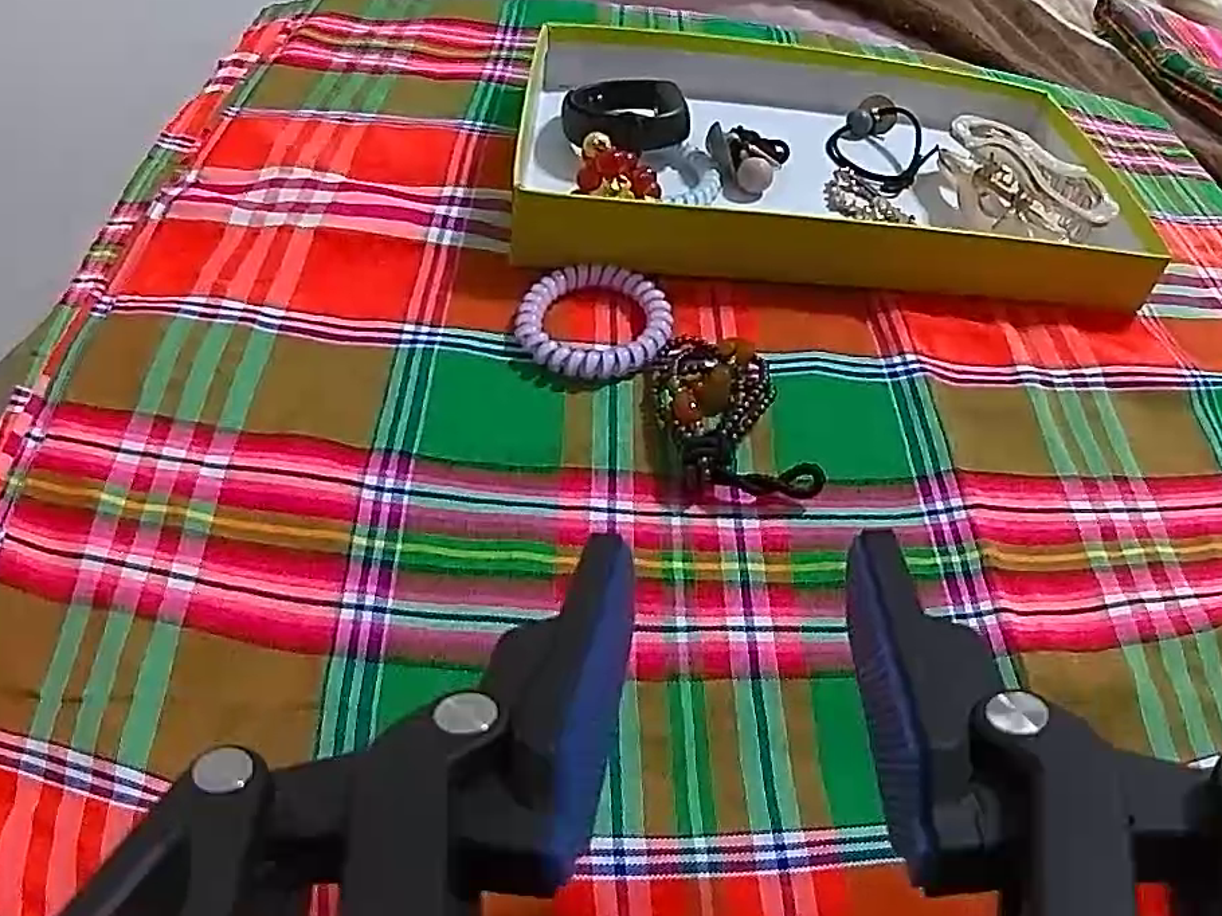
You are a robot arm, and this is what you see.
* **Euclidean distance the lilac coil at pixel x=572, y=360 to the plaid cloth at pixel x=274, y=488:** 0.100 metres
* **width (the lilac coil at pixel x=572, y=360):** 0.052 metres
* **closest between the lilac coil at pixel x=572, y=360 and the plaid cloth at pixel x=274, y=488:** The plaid cloth
